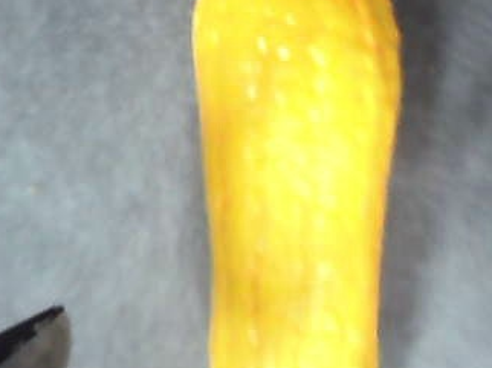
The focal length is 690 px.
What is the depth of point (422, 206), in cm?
16.9
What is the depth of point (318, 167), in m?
0.13
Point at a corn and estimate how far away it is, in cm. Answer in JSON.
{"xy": [297, 213], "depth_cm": 13.0}
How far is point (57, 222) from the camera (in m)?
0.18
